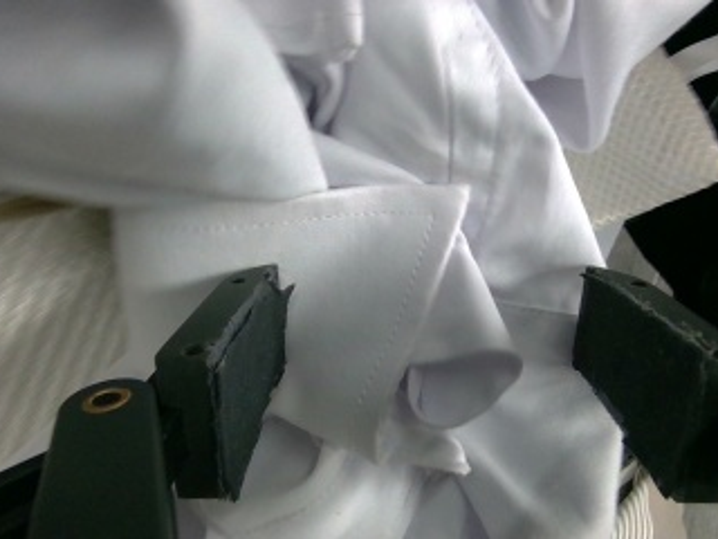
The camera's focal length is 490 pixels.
How much distance separates the camera from the point at (678, 403)? (in m) Tell me briefly.
I'd say 0.068 m.

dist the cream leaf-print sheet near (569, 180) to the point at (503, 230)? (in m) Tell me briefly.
I can't spot any cream leaf-print sheet.

0.041 m — is the white shirt near (407, 259) closer than that to the camera?
nope

